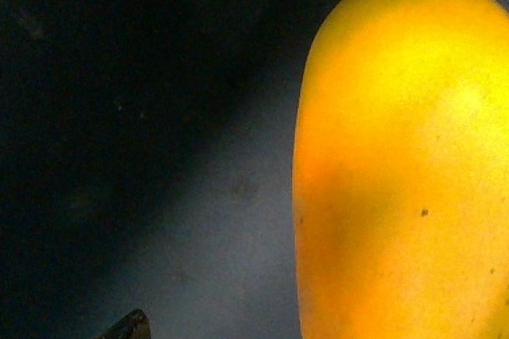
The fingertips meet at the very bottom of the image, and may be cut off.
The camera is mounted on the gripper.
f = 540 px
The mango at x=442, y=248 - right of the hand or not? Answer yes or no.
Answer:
Yes
